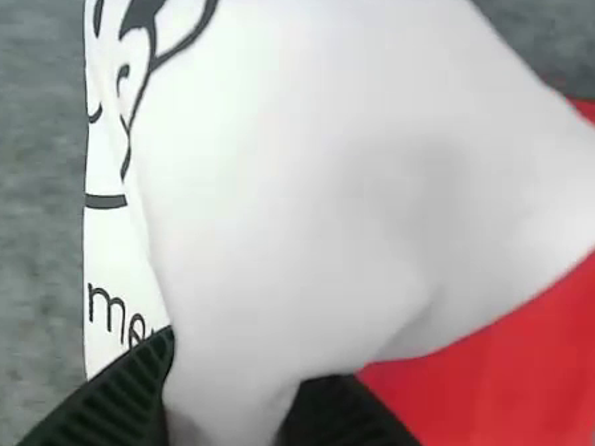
Quick one: the point at column 314, row 410 or the point at column 53, row 301, which is farther out from the camera? point at column 53, row 301
Checking: how far is the point at column 56, row 246 from the point at column 20, row 1 (inches)? 4.2
If I drew a straight line from the point at column 446, row 371 to the point at column 314, row 410, how long would it be (inches)? 5.5
In this picture, how far from the camera is the point at column 56, row 246 (inches)? 10.4
Need depth of the point at column 446, row 371 from the camera. (in inches) 9.0
What is the depth value of the point at column 69, row 48 (inches)? 10.4
What depth would a depth sensor at the camera report for the point at column 508, row 404 (inches)? 9.1
